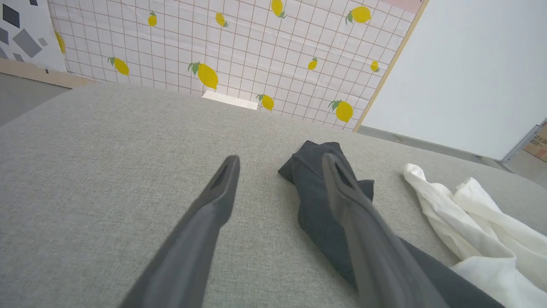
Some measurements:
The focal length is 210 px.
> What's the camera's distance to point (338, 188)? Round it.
10 cm
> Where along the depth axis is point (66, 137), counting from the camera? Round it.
23 cm
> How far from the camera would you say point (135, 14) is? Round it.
72 cm
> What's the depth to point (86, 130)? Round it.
25 cm
